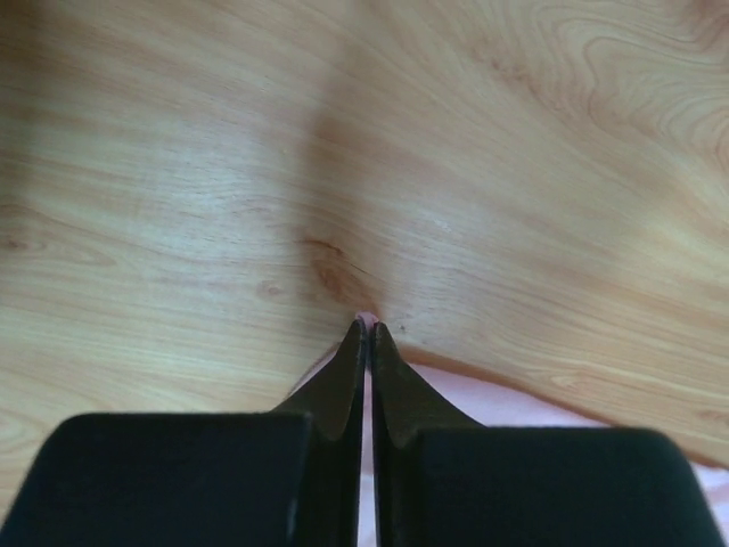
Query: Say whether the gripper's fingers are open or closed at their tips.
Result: The gripper's fingers are closed together at their tips.
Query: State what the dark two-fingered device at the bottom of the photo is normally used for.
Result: It is a gripper, used for grasping and moving objects.
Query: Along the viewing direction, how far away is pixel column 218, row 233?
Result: Approximately 134mm
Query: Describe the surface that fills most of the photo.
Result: It is a light brown surface with a visible wood grain pattern.
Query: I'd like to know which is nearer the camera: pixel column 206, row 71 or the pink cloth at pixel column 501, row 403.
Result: Pixel column 206, row 71
